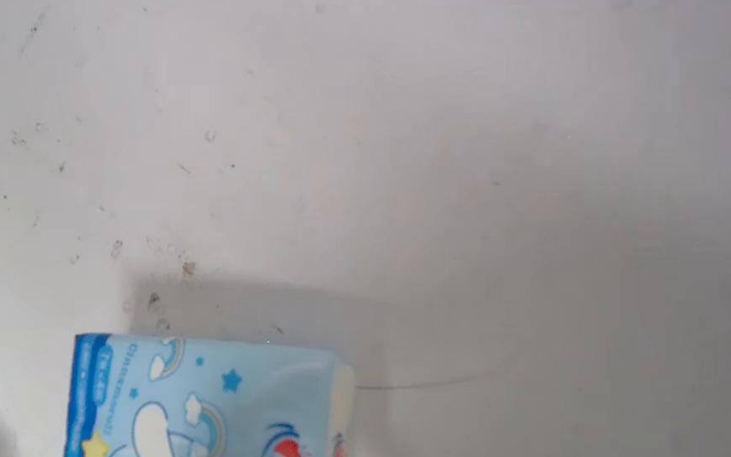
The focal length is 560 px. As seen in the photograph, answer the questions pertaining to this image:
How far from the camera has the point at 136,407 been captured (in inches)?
5.02

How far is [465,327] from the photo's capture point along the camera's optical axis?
140 millimetres

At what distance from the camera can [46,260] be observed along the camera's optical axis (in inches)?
6.56

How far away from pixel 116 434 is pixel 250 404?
0.119 feet

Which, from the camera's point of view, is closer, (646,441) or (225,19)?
(646,441)

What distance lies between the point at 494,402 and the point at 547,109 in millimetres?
64

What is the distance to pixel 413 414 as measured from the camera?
0.139m

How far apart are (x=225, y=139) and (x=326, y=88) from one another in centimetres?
3.1

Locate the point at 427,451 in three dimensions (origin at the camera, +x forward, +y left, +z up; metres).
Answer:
(0.137, -0.014, -0.050)

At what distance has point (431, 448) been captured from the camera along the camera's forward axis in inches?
5.39

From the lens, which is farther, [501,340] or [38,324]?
[38,324]

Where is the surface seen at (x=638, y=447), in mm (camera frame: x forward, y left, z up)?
(130, -55, -43)

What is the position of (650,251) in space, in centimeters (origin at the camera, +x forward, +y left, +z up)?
(13.7, -5.8, -0.6)

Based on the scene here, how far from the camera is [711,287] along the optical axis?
134mm

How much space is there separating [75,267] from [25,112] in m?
0.058

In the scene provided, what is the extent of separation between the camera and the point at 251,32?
16.6cm

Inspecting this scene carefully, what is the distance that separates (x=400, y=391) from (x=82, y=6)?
0.509ft

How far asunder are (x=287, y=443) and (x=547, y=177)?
82 mm

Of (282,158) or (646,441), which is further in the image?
(282,158)

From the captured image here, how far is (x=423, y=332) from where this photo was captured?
5.60 inches

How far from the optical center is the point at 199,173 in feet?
0.529
